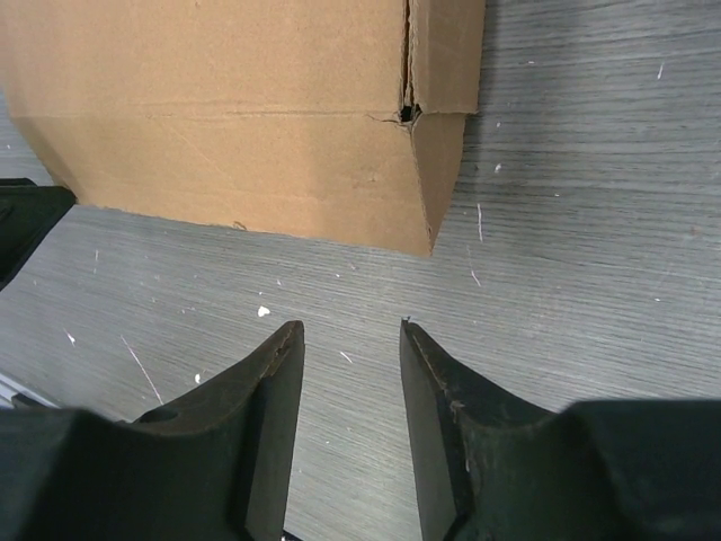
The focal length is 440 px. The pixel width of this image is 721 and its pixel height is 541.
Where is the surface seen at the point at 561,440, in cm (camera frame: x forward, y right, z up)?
(3.9, 1.8, -1.4)

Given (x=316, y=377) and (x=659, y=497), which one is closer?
(x=659, y=497)

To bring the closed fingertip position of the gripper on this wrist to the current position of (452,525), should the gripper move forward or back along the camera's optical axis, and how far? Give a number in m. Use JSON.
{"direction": "back", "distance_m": 0.076}

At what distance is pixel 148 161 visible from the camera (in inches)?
8.26

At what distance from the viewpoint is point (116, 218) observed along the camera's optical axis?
0.341m

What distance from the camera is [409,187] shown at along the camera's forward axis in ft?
0.470

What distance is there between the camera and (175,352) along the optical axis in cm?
35.3

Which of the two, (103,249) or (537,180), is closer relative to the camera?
(537,180)

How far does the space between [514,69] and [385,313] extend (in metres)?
0.129

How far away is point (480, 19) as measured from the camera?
164 millimetres

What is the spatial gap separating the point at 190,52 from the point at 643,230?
18.4cm

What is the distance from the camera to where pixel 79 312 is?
16.48 inches

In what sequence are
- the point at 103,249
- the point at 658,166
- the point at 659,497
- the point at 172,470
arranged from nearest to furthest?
the point at 659,497, the point at 172,470, the point at 658,166, the point at 103,249

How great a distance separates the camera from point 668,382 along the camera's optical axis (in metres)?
0.177

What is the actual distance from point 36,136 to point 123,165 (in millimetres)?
73

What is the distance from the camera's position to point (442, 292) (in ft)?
0.713

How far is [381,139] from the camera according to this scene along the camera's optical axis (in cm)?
13.6

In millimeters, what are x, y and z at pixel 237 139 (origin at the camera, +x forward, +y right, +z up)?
(168, -45, 52)

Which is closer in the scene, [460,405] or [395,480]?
[460,405]

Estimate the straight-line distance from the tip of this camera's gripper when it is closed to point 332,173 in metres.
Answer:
0.054

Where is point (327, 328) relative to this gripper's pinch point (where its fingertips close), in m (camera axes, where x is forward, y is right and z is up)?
(0.113, -0.014, -0.013)

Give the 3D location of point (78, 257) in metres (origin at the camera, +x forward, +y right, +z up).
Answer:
(0.388, -0.244, 0.016)

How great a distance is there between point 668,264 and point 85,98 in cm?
26.3

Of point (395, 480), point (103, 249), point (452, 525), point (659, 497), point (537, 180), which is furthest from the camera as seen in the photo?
point (103, 249)

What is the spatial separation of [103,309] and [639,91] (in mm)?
414

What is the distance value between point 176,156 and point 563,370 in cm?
19.8

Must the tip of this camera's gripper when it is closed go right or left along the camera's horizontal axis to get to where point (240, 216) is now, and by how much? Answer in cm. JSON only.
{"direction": "left", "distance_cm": 5.0}
